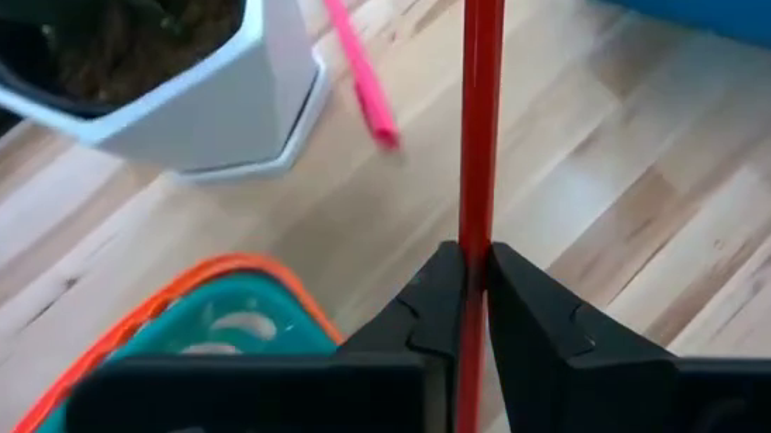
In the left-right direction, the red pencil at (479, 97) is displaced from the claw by 3 mm left.
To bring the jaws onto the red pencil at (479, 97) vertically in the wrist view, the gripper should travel 41 mm up.
